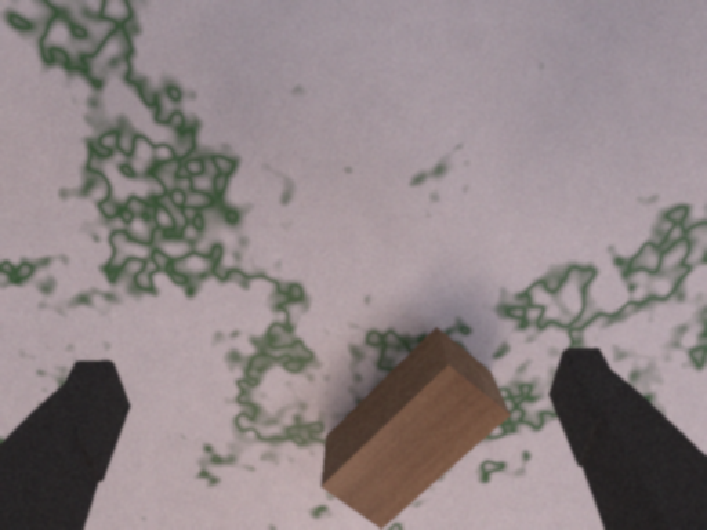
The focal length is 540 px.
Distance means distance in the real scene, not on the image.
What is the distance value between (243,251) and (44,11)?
0.093 metres

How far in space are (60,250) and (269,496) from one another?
12.3cm

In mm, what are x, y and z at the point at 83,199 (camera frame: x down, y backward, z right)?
(-22, -179, -90)

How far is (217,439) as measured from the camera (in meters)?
0.209

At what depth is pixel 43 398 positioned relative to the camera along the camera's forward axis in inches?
8.04

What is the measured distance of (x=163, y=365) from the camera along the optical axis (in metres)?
0.199

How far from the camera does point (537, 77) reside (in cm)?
16.5

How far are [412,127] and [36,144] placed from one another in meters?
0.121

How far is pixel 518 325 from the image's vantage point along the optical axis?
0.630ft

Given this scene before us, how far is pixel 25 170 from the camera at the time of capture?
0.579 ft

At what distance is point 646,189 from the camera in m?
0.176

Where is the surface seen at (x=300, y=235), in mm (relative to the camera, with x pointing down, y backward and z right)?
(-10, -182, -18)

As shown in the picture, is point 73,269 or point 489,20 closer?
point 489,20

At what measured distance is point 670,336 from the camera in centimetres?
19.3

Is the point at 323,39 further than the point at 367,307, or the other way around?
the point at 367,307

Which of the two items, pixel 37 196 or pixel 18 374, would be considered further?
pixel 18 374

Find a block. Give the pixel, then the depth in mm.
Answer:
(412, 429), 174 mm
